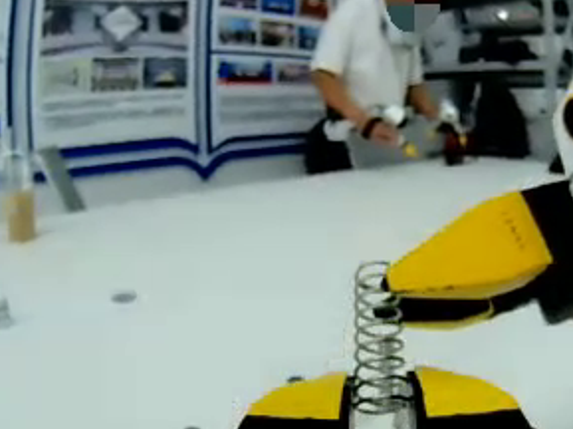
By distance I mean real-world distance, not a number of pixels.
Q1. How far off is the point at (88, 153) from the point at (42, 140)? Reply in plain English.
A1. A straight line from the point at (42, 140) to the point at (88, 153) would be 26.5 cm long.

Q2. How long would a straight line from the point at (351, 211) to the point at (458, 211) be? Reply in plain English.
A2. The distance from the point at (351, 211) to the point at (458, 211) is 23.0 cm.

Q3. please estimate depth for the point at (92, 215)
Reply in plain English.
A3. By my estimate, the point at (92, 215) is 95.4 cm from the camera.

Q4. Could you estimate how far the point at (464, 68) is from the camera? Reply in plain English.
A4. The distance from the camera to the point at (464, 68) comes out to 225.0 cm.

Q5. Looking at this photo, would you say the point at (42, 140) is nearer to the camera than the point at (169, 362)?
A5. No.

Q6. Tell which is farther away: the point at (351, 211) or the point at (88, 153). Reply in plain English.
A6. In terms of distance to the camera, between the point at (351, 211) and the point at (88, 153) the larger belongs to the point at (88, 153).

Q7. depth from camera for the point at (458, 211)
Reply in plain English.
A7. The range from the camera to the point at (458, 211) is 83.6 cm.

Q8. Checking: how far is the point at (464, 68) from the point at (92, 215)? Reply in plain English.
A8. Between the point at (464, 68) and the point at (92, 215), the distance is 219.4 cm.

